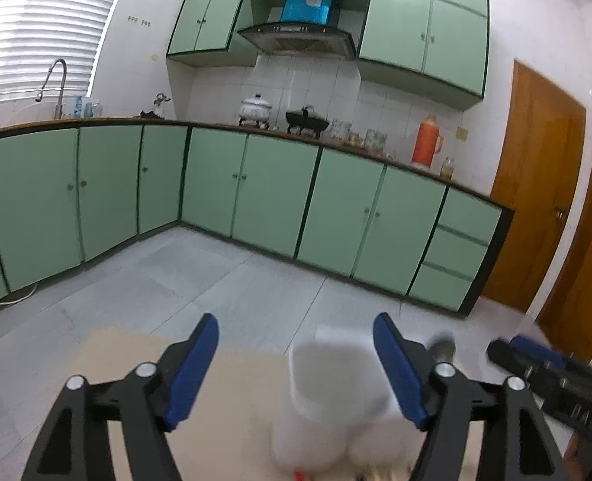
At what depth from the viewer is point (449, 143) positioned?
63.87 inches

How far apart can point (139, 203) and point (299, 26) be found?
148.9cm

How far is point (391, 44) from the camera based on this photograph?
1171mm

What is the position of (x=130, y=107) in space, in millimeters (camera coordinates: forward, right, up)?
(1538, -1248, 1024)

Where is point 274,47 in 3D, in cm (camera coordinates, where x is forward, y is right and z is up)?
(166.6, -16.6, 150.4)

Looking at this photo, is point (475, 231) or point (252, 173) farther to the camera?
point (252, 173)

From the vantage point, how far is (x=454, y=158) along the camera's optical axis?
1.638 metres

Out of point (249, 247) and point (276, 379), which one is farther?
point (249, 247)

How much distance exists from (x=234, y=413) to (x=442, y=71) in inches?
67.85

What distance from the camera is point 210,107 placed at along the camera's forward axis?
2112 millimetres

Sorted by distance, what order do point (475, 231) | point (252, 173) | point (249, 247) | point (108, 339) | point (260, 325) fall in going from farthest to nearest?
point (249, 247) → point (252, 173) → point (475, 231) → point (260, 325) → point (108, 339)

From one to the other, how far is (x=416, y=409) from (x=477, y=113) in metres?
2.168

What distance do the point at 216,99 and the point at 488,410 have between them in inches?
99.82

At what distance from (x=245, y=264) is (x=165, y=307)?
0.609 meters

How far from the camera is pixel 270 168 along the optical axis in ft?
5.056

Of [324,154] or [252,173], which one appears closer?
[324,154]

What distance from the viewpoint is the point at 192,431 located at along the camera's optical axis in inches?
7.57

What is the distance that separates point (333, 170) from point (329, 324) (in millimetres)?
815

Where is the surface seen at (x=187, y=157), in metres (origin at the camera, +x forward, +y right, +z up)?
(1.703, -0.760, 0.589)

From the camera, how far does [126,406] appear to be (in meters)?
0.051

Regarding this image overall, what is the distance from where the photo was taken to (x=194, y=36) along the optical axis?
150.0 centimetres

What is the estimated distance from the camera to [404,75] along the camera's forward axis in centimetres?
129.8

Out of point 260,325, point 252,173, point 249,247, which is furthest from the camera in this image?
point 249,247
